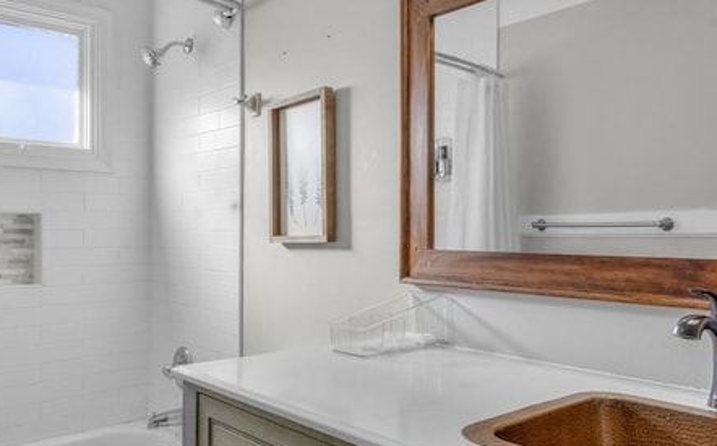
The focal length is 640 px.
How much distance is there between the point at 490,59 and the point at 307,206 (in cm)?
83

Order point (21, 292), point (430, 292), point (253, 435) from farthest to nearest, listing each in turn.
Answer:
point (21, 292), point (430, 292), point (253, 435)

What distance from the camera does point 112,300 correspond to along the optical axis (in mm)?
3019

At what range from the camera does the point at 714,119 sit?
3.78 feet

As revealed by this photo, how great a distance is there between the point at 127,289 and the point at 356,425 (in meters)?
2.32

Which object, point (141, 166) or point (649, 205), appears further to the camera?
point (141, 166)

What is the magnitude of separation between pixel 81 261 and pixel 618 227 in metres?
2.41

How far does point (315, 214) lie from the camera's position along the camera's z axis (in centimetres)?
209

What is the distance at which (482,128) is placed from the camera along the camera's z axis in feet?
5.15

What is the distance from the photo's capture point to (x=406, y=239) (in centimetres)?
174

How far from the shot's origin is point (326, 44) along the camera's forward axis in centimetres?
206

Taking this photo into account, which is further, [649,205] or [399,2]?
[399,2]

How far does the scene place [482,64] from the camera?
1.57m

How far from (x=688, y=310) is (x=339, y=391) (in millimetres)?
665

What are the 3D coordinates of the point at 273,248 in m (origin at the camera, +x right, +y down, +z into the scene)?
(-0.30, 0.09, 2.33)

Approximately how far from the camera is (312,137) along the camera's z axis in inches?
83.2

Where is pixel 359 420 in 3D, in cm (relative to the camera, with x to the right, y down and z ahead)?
(0, 31, 103)

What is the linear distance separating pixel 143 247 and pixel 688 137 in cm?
255

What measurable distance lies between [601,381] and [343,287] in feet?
3.02

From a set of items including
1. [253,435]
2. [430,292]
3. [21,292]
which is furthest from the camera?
[21,292]

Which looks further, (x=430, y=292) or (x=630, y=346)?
(x=430, y=292)

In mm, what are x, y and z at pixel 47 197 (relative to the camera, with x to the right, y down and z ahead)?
(-1328, -112, 2830)

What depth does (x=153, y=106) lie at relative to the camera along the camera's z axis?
3.12 m
